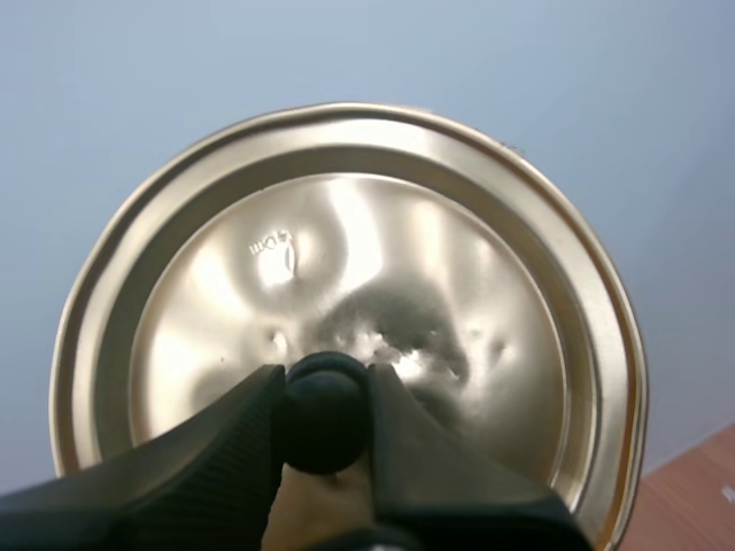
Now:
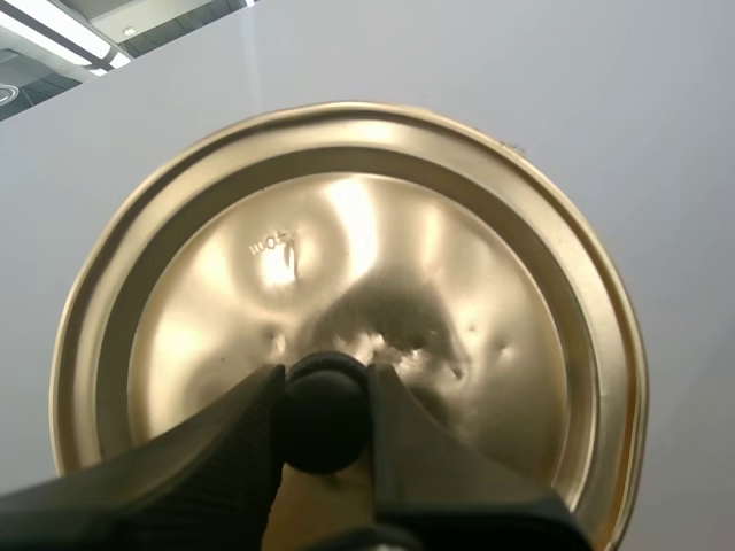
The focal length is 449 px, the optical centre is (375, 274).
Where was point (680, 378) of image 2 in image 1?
[623, 258]
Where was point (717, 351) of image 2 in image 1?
[659, 229]
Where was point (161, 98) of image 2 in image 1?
out of view
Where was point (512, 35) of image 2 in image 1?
out of view
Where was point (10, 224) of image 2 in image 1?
out of view
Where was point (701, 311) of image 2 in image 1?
[647, 187]
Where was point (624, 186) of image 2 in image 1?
[574, 43]
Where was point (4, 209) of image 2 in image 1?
out of view
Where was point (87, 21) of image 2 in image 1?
out of view
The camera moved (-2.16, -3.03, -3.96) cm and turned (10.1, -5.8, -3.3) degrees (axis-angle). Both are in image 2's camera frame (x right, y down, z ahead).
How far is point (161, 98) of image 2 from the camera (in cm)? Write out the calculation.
In image 1: out of view, so can't triangulate
Estimated depth ≈ 43.9 cm
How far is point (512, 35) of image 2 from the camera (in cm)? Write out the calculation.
In image 1: out of view, so can't triangulate
Estimated depth ≈ 41.7 cm
